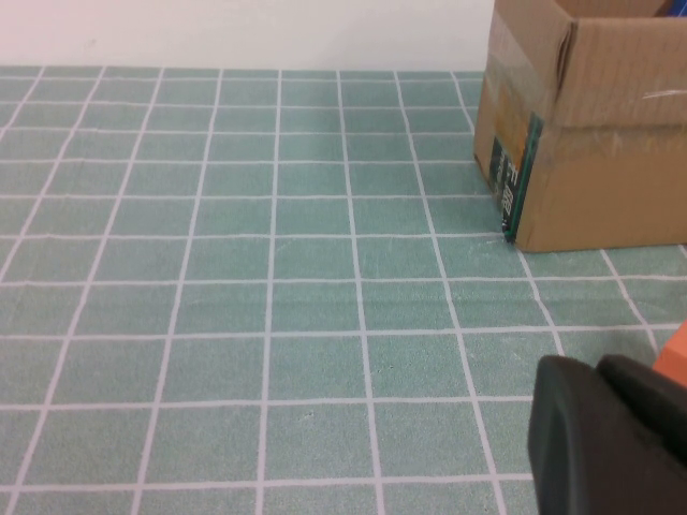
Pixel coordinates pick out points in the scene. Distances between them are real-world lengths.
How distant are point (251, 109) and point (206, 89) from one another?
0.052 meters

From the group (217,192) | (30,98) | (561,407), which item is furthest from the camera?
(30,98)

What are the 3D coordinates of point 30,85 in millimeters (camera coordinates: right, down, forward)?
(-252, -152, 535)

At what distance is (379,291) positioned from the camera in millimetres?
357

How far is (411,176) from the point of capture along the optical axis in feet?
1.459

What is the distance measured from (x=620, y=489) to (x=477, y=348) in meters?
0.263

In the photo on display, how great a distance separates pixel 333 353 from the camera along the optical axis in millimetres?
322

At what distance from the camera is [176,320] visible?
338 mm

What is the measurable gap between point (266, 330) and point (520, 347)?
0.128 metres

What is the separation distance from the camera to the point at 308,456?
0.278m

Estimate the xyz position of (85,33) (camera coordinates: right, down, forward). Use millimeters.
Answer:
(-212, -199, 549)

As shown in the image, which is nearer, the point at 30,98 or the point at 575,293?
the point at 575,293

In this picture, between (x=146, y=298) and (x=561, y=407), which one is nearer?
(x=561, y=407)

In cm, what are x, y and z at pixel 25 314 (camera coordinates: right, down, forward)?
(-16.2, 2.2, 33.9)

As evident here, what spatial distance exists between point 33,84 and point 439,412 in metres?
0.439

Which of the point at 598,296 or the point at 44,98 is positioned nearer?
the point at 598,296

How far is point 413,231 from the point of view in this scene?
0.398 m

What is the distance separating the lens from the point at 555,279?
36.8 centimetres

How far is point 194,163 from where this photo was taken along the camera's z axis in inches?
17.78

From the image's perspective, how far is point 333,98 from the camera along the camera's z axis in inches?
20.81

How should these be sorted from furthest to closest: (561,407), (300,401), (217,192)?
(217,192) > (300,401) > (561,407)

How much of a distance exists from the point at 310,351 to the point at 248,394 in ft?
0.127

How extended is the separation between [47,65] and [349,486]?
18.51 inches
